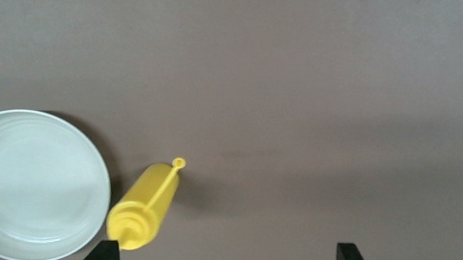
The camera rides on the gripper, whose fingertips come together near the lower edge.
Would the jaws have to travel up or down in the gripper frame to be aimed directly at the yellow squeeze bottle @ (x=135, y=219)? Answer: down
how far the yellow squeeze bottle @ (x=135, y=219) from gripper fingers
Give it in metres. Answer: 0.204
